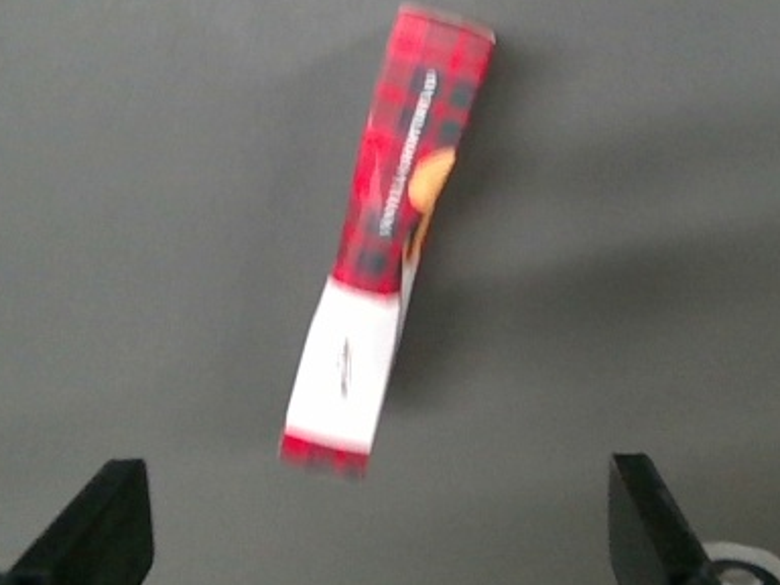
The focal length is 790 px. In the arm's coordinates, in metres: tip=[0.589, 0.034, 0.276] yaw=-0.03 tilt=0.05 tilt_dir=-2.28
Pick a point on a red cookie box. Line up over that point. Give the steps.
Red cookie box: at (397, 230)
Spot straight below the gripper: (415, 239)
Gap right in the image ≈ -0.008 m
Gap up in the image ≈ 0.006 m
Image right, in the arm's axes = (cos(yaw), sin(yaw)) = (cos(-0.03), sin(-0.03)) = (1.000, -0.030)
Image up, in the arm's axes = (-sin(yaw), cos(yaw)) = (0.030, 1.000)
Move = gap right × image right + gap up × image up = -0.008 × (1.000, -0.030) + 0.006 × (0.030, 1.000) = (-0.008, 0.006) m
Goal = tip + move = (0.589, 0.034) + (-0.008, 0.006) = (0.581, 0.040) m
Length of the move = √((-0.008)² + 0.006²) = 0.010 m
Lined up already (within 0.02 m)? 0.010 < 0.02, so yes
